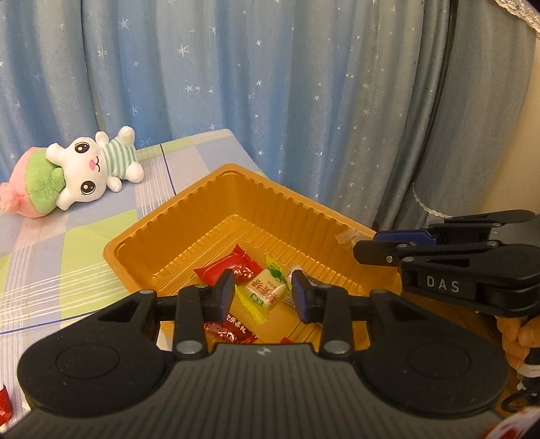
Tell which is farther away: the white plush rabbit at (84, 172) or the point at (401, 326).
white plush rabbit at (84, 172)
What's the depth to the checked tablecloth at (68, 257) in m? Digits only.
0.304
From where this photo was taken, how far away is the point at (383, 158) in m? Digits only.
1.038
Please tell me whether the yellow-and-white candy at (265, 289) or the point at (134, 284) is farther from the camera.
yellow-and-white candy at (265, 289)
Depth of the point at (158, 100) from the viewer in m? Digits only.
0.580
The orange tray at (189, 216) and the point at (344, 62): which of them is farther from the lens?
point at (344, 62)
